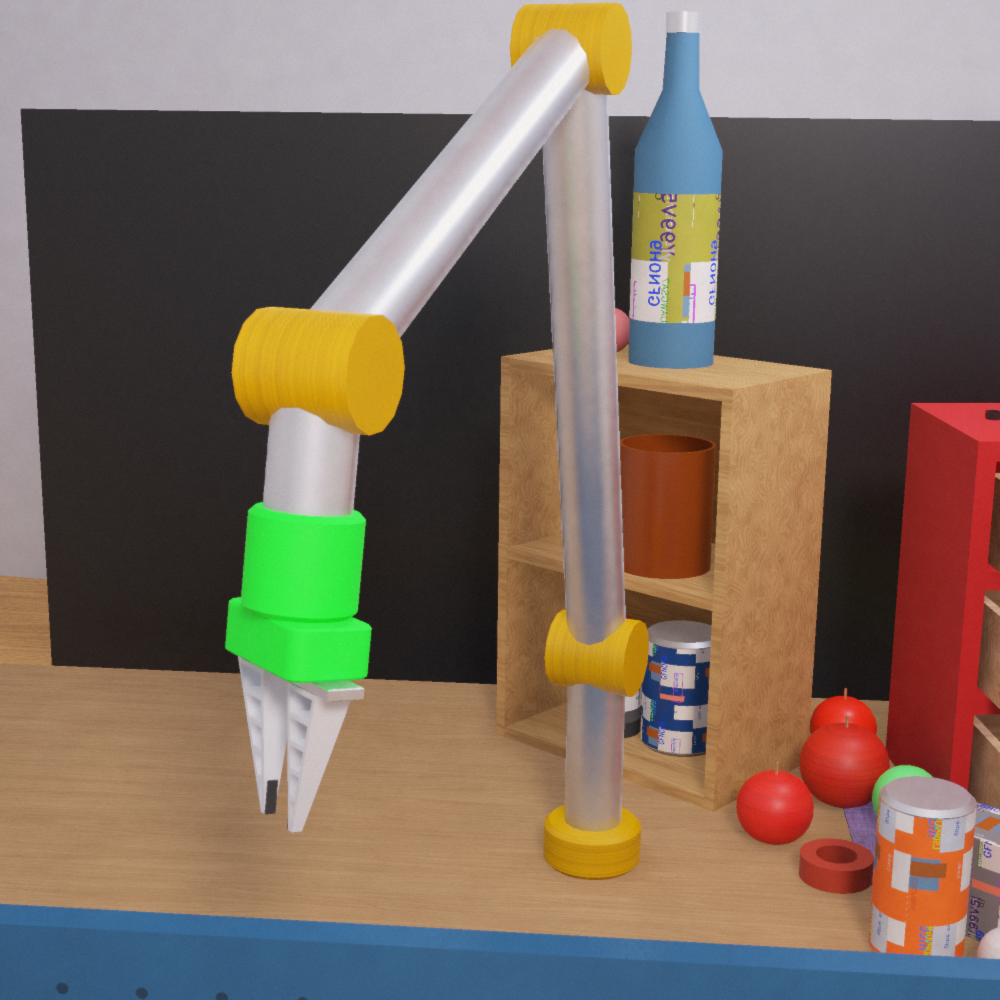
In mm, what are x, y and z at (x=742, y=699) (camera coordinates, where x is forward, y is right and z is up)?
(1357, 209, -172)

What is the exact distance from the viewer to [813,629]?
1.428m

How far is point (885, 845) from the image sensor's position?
1.093 metres

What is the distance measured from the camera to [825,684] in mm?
1801

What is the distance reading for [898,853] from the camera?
108.4cm

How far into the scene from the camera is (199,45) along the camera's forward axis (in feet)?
12.738

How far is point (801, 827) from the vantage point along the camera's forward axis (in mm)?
1270

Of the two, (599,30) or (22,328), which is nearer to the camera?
(599,30)

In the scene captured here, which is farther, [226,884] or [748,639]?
[748,639]

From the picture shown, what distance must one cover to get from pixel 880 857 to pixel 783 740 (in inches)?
12.68

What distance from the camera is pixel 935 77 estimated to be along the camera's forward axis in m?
3.496

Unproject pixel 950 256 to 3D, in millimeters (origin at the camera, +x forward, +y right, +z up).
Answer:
(1680, 481, 260)

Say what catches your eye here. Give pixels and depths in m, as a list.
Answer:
- mug (667,505): 1.357 m

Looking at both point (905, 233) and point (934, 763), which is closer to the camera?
point (934, 763)

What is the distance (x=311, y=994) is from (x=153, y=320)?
3.707 feet

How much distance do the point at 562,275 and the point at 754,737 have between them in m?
0.503

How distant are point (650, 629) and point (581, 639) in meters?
0.270

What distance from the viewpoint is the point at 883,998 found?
0.752 m
